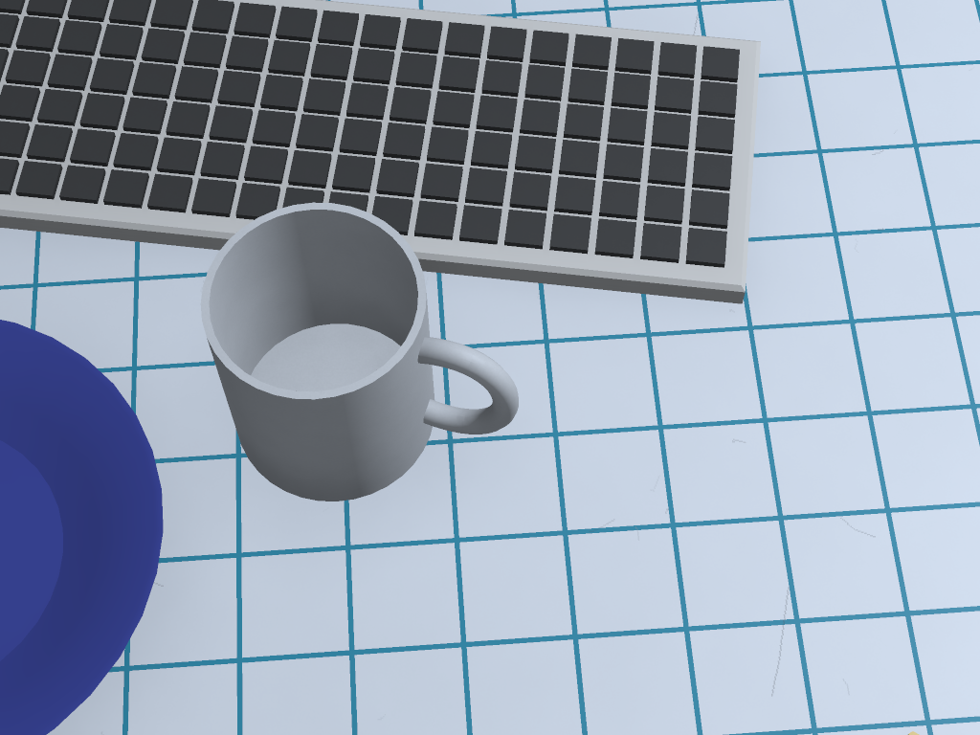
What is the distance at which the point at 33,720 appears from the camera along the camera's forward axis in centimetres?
62.5

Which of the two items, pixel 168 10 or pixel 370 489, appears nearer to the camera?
pixel 370 489

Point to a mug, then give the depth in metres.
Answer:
[331, 332], 0.715 metres

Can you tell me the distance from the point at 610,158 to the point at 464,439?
0.459 feet

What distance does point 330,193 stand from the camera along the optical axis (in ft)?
2.398

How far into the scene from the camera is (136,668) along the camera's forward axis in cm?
65.4

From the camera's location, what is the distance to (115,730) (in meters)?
0.644

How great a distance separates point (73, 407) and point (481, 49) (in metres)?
0.241

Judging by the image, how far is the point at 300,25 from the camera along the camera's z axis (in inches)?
30.38

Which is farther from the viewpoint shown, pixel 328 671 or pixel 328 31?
pixel 328 31

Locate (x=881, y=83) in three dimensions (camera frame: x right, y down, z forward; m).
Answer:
(0.176, -0.128, 0.776)

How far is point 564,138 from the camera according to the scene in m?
0.747

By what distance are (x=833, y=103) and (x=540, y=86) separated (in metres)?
0.132

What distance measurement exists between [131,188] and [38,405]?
0.342 ft

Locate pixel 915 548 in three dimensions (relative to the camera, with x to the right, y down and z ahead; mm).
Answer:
(166, 71, 675)

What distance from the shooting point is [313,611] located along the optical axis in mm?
664

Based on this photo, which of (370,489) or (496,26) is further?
(496,26)

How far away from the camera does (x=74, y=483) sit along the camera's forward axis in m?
0.681
